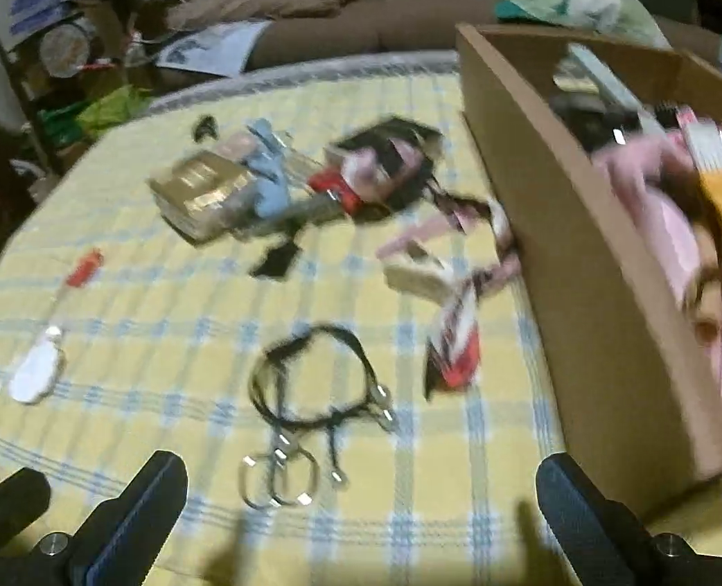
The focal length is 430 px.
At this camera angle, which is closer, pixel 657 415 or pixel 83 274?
pixel 657 415

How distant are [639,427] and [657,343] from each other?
2.4cm

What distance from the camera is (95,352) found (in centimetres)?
21.6

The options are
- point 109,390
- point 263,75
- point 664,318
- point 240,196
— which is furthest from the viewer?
point 263,75

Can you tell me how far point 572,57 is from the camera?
0.892 ft

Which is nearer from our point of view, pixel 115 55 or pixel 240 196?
pixel 240 196

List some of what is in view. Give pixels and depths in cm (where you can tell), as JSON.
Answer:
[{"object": "black cord", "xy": [317, 381]}, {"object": "cardboard box", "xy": [594, 256], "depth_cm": 11.2}]

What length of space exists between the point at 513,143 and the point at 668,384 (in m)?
0.15

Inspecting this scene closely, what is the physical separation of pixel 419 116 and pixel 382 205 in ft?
0.53

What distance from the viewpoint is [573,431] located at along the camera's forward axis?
0.457ft

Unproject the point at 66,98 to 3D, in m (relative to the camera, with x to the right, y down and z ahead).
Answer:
(-1.145, -0.795, 1.254)

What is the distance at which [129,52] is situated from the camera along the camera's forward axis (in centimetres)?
99.2

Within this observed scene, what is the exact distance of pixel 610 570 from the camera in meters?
0.06

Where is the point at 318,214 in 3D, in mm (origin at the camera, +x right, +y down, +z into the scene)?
(-26, -48, 256)

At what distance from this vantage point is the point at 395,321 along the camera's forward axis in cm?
20.4

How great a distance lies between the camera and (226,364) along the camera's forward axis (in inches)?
7.79

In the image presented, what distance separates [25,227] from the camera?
364 millimetres

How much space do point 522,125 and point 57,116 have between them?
1706 millimetres
